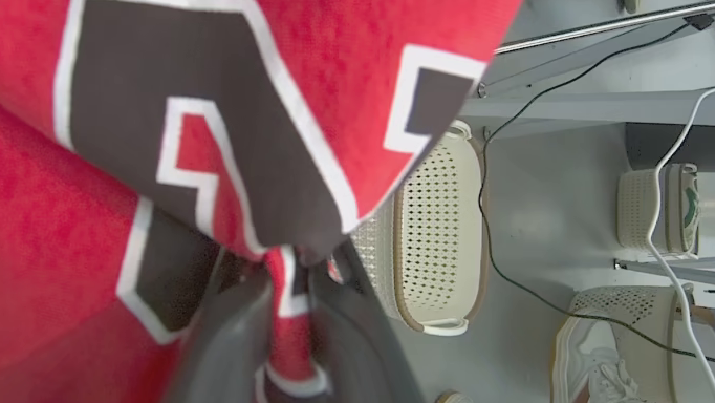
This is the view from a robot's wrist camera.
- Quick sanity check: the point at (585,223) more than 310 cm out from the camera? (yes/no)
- No.
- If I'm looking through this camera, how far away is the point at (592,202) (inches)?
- Around 71.6 in.
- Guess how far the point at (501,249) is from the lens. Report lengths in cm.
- 138.7 cm or so.
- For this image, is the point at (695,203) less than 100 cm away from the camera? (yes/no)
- No.
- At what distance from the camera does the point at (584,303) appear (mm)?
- Maybe 1580 mm.
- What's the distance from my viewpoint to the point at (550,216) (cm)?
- I'd say 159.8 cm.
